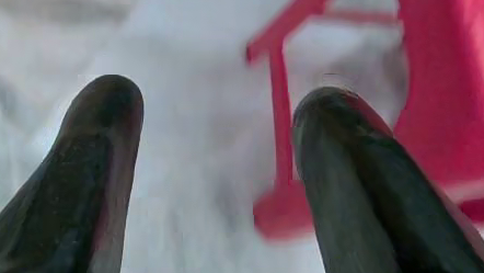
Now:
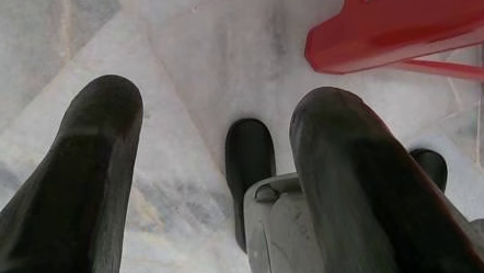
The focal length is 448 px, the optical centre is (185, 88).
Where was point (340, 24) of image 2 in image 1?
[277, 198]
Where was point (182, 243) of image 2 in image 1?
out of view
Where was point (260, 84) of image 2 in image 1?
[217, 264]
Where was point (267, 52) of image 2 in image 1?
[219, 229]
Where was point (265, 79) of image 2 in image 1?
[221, 257]
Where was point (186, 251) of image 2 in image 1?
out of view
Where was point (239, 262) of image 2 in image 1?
out of view
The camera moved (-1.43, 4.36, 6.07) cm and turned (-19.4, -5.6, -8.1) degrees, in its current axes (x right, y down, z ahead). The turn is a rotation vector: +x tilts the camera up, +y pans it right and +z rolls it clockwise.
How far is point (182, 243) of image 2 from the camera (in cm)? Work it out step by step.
In image 1: out of view, so can't triangulate
Depth by eye ≈ 67.0 cm
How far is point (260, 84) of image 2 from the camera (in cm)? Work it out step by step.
In image 1: (217, 264)
Lens distortion: small
Corrected for the turn = (217, 264) rotated by (19.4, 5.6, 8.1) degrees = (245, 111)
Parallax in y = 111 - 84 = 27 px
Pixels from centre = 111 - 88 = 23 px
Depth = (focal length × move down - pixels from centre × move ahead) / parallax = (448 × 4.36 - 23 × 6.07) / 27 = (1953.28 - 139.61) / 27 = 1813.67 / 27 = 67.2 cm
